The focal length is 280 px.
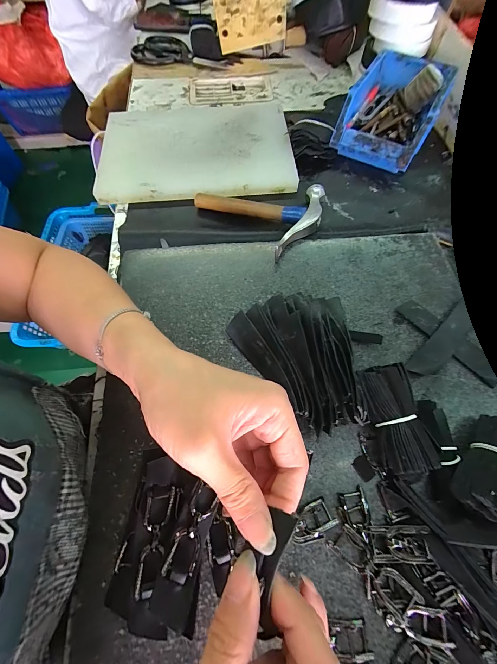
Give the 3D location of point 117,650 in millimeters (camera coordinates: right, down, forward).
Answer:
(-95, 231, 200)

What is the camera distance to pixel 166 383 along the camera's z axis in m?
0.147

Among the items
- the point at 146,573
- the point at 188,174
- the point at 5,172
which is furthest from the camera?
the point at 5,172

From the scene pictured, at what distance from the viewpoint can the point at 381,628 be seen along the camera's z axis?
0.206 metres

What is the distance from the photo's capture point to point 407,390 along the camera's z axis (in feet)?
0.804

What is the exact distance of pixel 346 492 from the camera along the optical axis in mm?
241

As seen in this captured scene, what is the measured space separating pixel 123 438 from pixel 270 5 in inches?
27.78

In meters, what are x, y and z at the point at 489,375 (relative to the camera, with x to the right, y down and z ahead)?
(0.247, 0.044, 0.282)

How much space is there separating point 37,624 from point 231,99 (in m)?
0.690

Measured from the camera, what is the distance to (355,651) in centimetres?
19.9

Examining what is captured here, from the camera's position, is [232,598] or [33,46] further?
[33,46]

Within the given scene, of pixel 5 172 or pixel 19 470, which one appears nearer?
pixel 19 470

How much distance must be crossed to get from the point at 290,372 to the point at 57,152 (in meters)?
2.014

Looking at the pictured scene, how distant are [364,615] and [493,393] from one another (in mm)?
229

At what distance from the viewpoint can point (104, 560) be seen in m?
0.224

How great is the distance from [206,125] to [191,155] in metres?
0.067

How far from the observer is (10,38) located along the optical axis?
1245 millimetres

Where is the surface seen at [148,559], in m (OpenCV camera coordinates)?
(-0.076, 0.172, 0.208)

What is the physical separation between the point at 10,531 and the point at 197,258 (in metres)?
0.285

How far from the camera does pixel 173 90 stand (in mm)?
499

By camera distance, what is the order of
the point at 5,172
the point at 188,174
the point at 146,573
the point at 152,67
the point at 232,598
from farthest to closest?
the point at 5,172 → the point at 152,67 → the point at 188,174 → the point at 146,573 → the point at 232,598

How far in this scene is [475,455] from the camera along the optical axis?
0.763 feet

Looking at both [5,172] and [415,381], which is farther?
[5,172]
